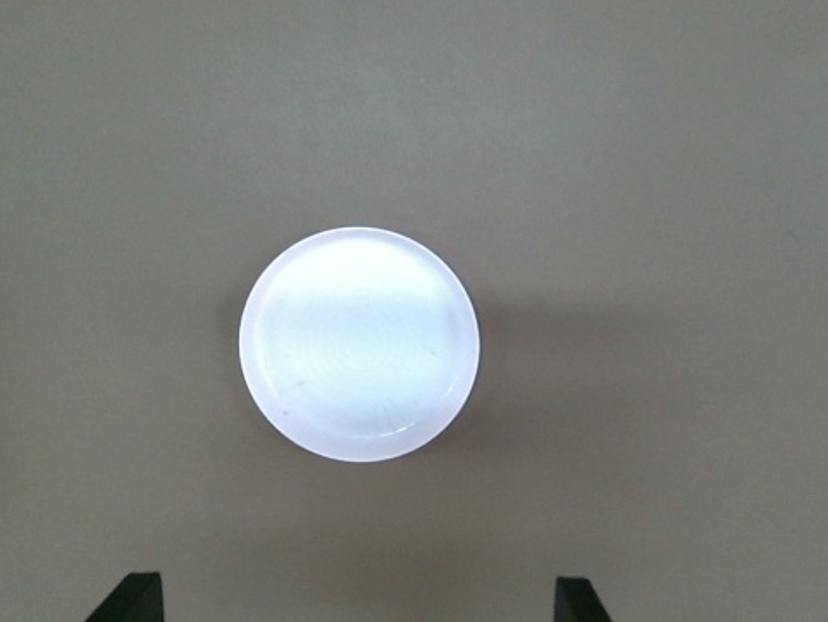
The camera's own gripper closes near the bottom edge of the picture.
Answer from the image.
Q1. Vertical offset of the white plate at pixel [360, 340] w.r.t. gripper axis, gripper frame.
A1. 1.0 inches up

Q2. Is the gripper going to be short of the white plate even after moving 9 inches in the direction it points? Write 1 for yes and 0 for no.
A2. 1

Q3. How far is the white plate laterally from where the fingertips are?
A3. 0.9 inches left

